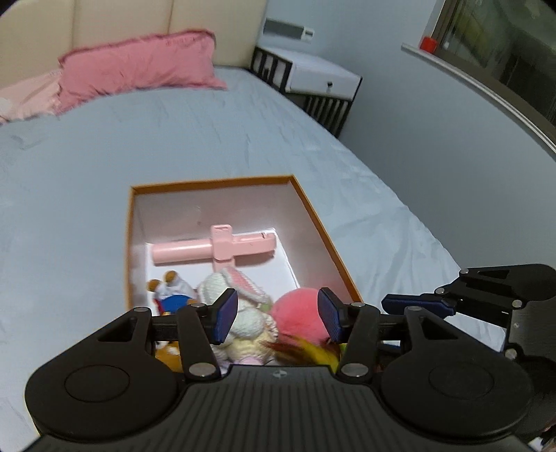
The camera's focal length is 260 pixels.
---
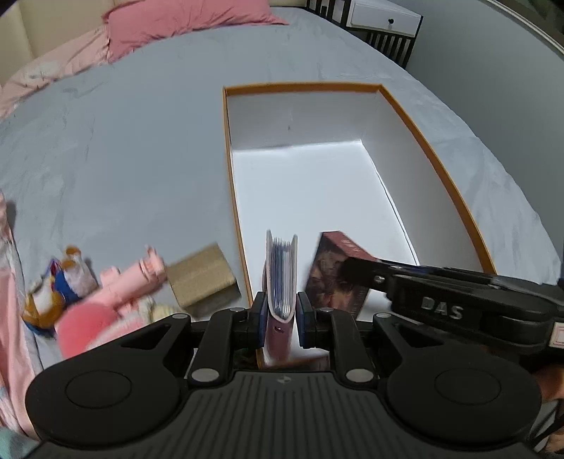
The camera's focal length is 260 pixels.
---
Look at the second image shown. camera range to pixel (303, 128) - 35.6 cm
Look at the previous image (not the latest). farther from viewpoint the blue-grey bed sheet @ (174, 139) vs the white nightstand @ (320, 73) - The white nightstand
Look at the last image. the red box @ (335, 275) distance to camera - 20.0 cm
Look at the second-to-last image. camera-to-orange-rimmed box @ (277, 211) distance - 38.9 cm
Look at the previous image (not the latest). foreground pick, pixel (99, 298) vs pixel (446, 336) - Pixel (446, 336)
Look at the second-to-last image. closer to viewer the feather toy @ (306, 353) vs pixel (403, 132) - The feather toy @ (306, 353)
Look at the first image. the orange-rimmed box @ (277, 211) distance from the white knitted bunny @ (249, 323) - 19.7 cm
